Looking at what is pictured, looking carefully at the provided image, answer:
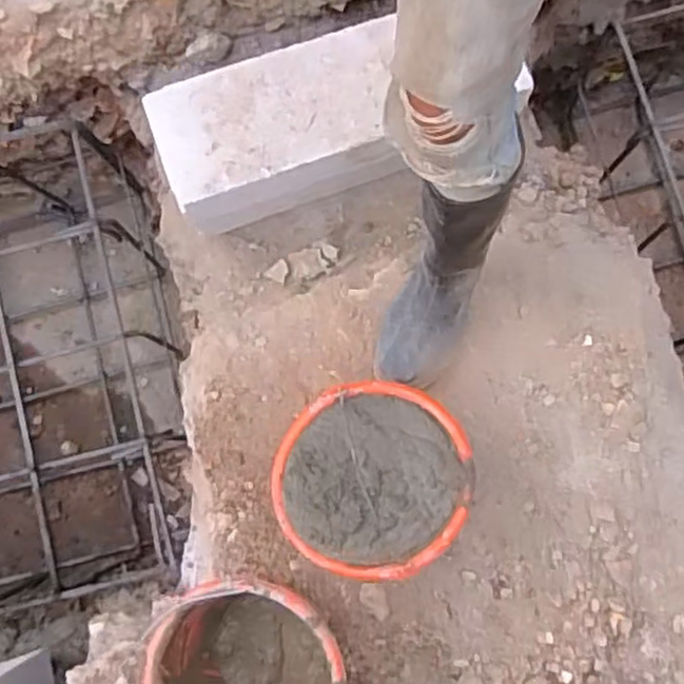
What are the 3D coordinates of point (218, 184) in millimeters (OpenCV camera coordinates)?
(-187, -241, 1133)

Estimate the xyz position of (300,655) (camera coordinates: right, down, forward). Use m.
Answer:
(-0.055, 0.426, 1.029)

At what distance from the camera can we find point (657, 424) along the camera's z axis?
110.0 centimetres

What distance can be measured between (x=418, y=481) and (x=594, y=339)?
1.254 ft

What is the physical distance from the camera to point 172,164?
114.8cm

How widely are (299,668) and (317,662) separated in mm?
26

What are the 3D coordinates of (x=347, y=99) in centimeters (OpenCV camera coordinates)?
(0.9, -38.0, 115.9)

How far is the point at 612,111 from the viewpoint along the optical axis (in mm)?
1913

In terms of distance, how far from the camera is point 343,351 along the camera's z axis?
1.096m

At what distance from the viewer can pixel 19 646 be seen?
1345mm

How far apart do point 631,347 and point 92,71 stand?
1047 millimetres

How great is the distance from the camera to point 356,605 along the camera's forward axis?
3.507 ft

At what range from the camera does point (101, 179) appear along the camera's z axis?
5.836 ft

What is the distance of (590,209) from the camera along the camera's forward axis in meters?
1.319

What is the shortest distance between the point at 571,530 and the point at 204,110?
841mm

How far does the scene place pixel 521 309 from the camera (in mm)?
1129
